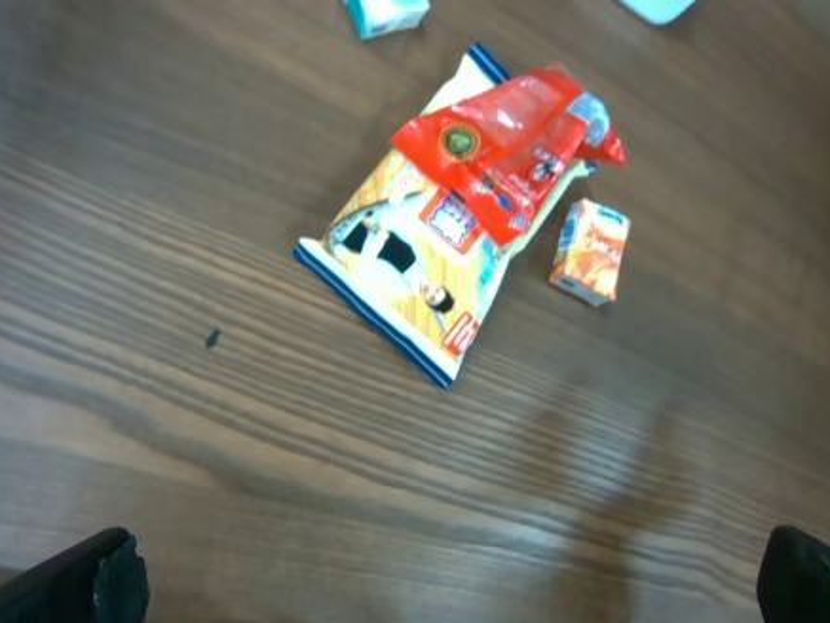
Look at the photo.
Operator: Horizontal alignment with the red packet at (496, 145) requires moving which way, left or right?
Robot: Right
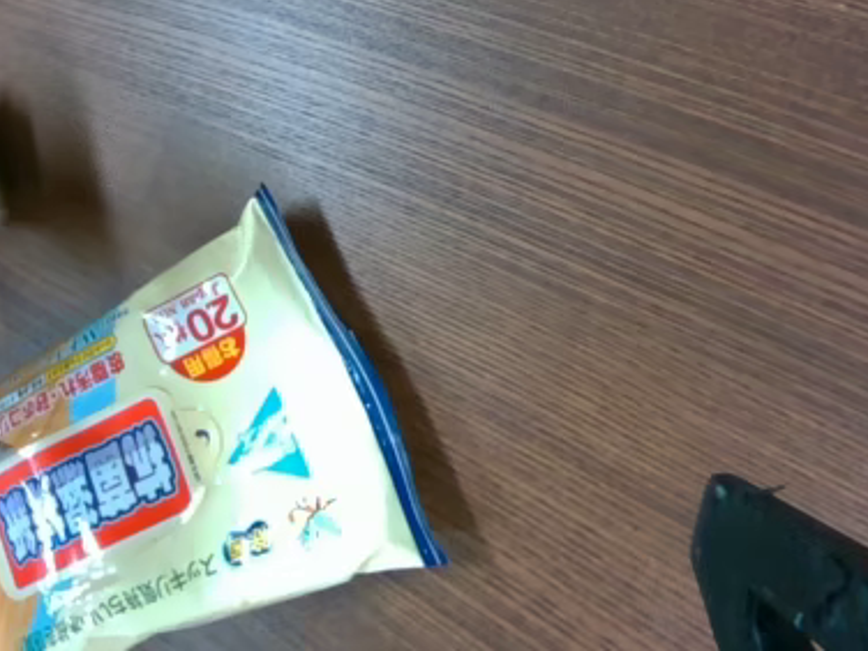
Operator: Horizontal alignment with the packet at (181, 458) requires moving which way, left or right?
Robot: Left
